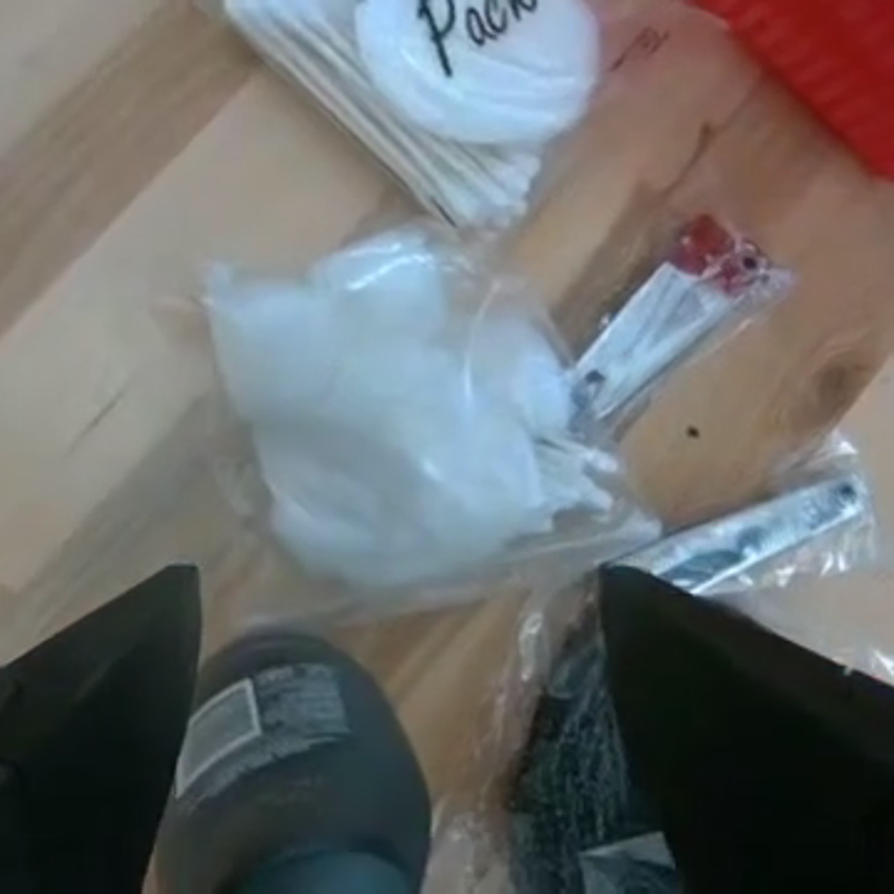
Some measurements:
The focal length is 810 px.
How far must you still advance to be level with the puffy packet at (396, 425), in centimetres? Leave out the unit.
6.0
